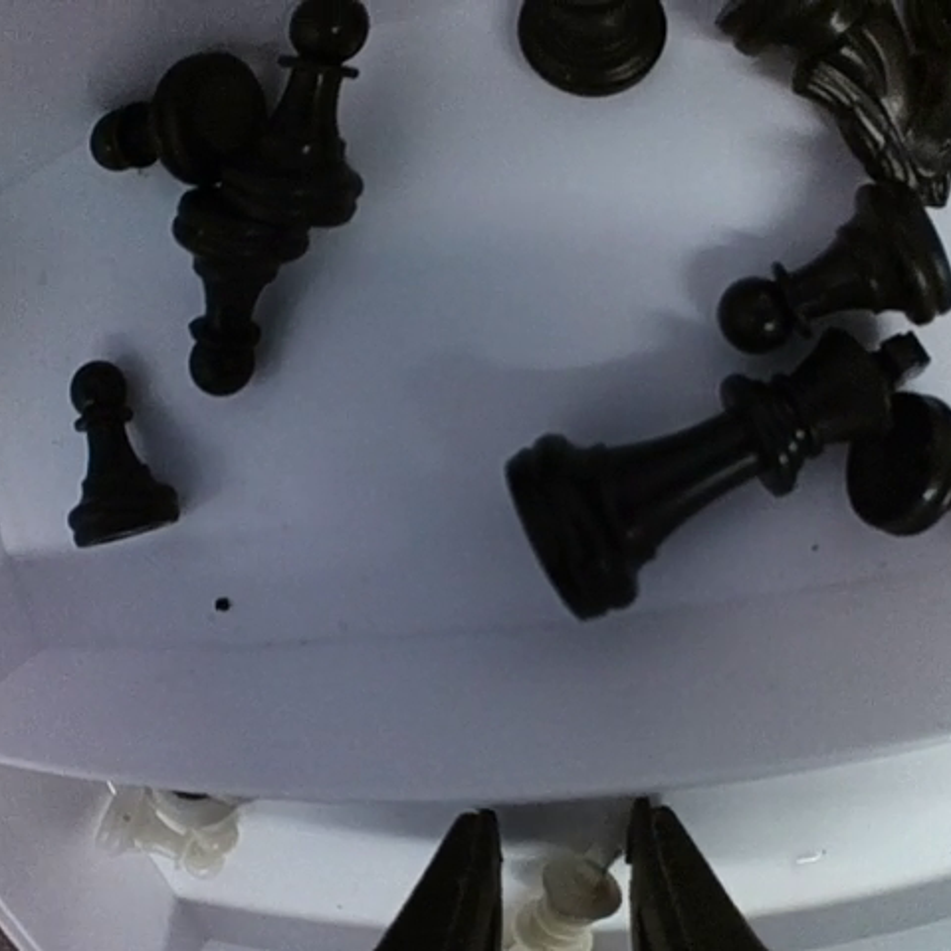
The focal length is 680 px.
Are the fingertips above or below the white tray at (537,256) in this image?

below

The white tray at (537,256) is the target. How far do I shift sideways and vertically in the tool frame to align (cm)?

0.4 cm to the left; 8.0 cm up

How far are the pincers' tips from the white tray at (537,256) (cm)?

roughly 8.1 cm

